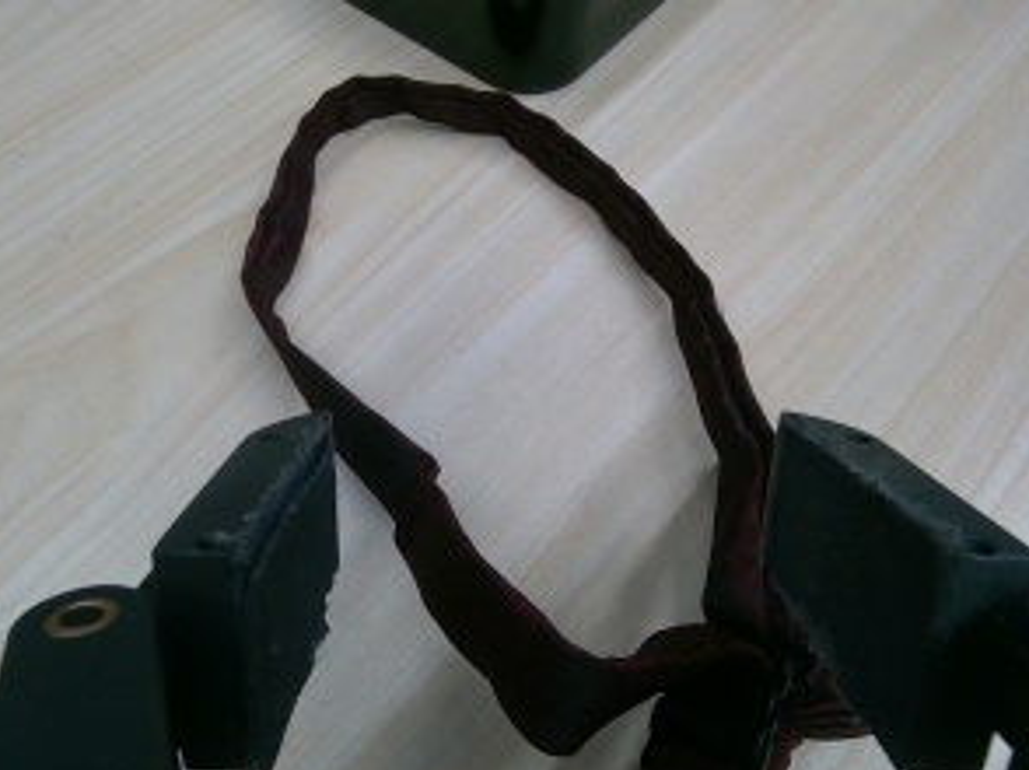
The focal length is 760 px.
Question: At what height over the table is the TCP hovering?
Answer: The drop is 1.8 inches.

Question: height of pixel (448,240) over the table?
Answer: It's 0.0 inches up.

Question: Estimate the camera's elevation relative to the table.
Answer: It's 5.9 inches up.

